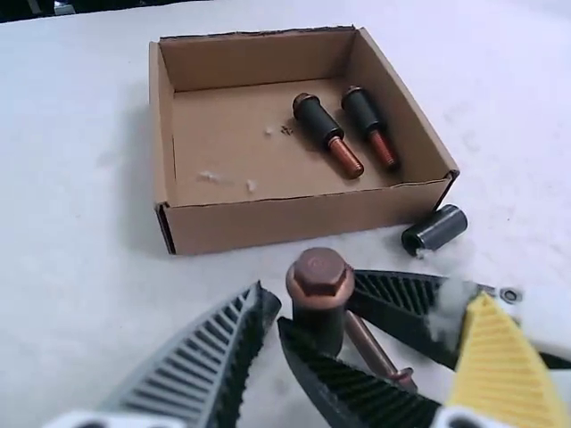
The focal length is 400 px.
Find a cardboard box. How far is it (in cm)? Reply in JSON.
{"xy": [294, 224], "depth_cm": 21.6}
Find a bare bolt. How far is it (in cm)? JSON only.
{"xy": [375, 349], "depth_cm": 18.1}
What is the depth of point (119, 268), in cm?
21.4
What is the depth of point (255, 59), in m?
0.30
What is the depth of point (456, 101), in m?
0.31
